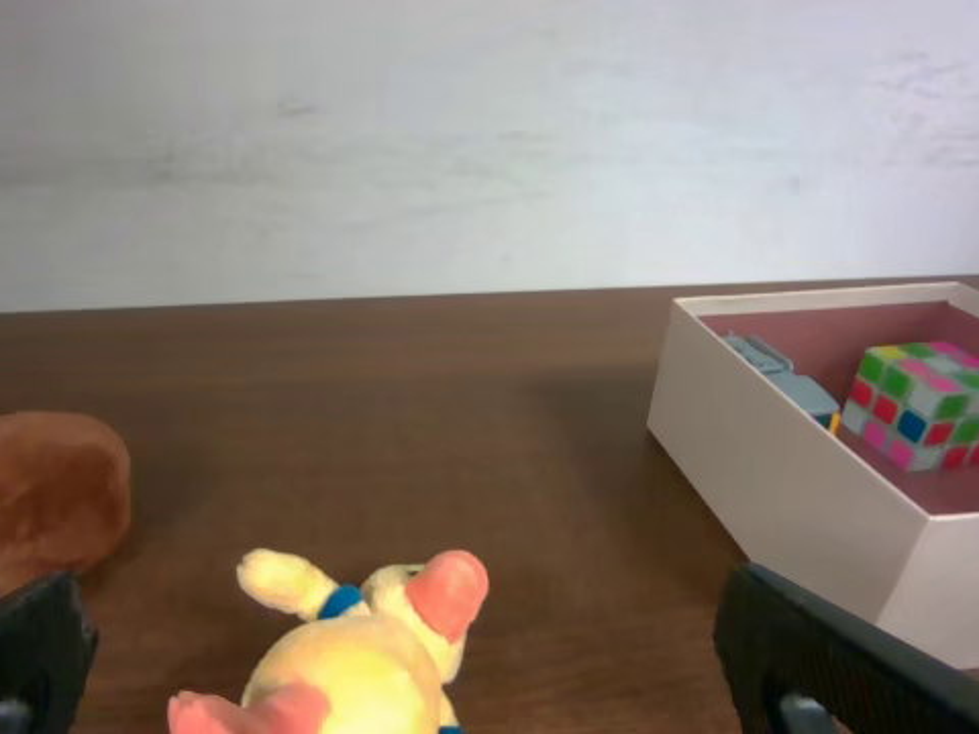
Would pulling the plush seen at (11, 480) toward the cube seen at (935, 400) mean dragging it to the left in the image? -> no
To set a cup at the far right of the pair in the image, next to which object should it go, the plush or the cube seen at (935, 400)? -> the cube
